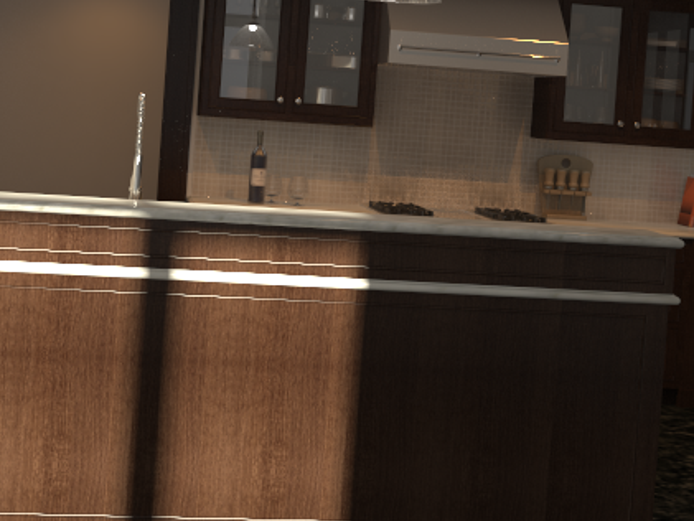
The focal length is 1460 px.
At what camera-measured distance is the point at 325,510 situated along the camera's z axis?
465cm

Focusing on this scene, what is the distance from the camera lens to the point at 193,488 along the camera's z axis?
457cm

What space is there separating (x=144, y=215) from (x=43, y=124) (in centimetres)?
690

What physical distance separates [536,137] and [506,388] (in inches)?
134

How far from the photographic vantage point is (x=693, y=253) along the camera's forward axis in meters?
7.57

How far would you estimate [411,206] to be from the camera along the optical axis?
7.59 meters

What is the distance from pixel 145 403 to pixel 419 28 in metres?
3.32

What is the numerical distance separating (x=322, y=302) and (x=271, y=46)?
3.15 meters

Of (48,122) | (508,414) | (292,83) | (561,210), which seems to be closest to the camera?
(508,414)

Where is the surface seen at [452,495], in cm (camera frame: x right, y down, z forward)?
(34, 74, 470)

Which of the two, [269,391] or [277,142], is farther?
[277,142]

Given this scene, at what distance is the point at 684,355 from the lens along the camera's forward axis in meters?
7.63

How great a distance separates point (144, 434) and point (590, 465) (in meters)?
1.43

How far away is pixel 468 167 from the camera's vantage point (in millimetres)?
7963

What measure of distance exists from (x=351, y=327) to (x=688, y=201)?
13.0 ft

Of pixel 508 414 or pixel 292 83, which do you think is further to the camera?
pixel 292 83

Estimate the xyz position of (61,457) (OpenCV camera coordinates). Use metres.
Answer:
(-0.87, 0.59, 4.50)

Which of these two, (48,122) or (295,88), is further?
(48,122)

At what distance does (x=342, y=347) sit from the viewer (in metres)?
4.59

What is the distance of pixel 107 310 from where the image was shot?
447 cm

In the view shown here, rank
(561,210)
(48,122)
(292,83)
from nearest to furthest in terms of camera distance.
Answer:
(292,83) → (561,210) → (48,122)

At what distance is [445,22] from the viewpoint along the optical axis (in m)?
7.32

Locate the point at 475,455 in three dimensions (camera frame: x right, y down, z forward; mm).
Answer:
(410, 617, 4700)
